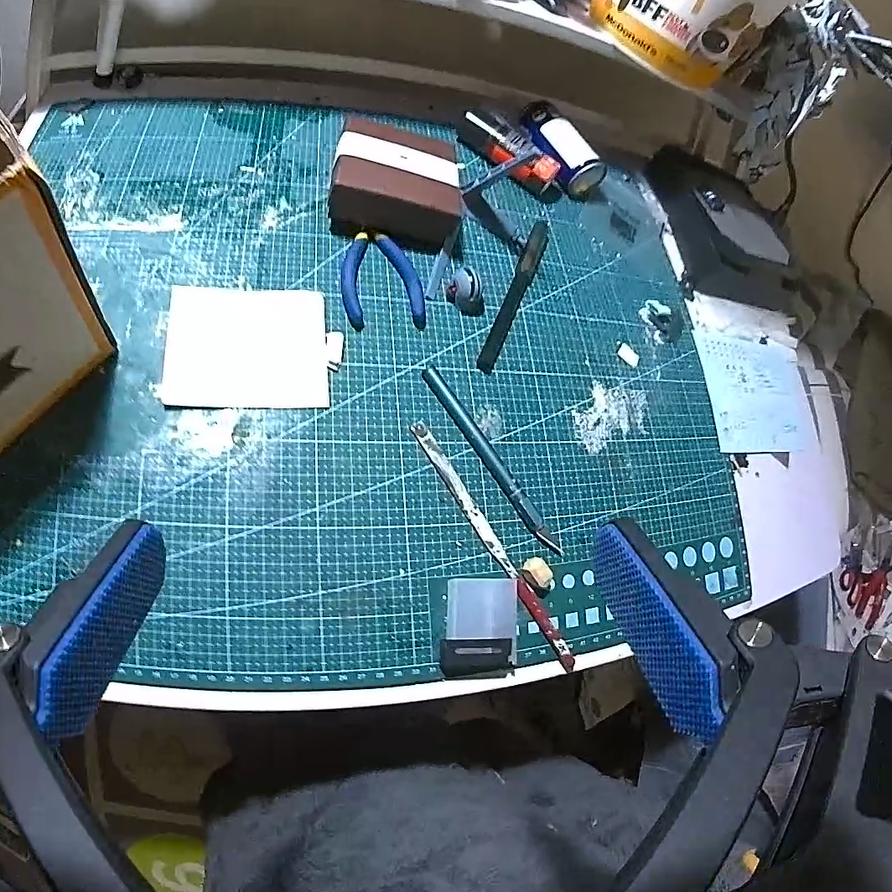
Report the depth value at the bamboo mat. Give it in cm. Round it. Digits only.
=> No bamboo mat in view
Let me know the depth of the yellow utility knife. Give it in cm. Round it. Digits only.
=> Not in this picture
